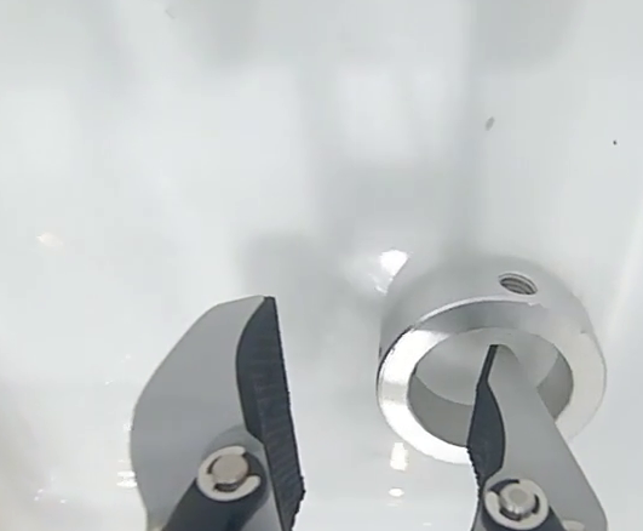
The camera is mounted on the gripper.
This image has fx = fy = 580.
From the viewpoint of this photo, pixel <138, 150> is 12.5 centimeters away.
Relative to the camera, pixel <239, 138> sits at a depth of 12.1 centimeters.
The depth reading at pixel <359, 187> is 12.2 centimeters.
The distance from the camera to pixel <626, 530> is 16.3 centimeters.
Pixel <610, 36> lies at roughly 10.2 centimeters from the camera.
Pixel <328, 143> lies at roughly 11.9 centimeters from the camera.
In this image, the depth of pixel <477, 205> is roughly 12.0 centimeters.
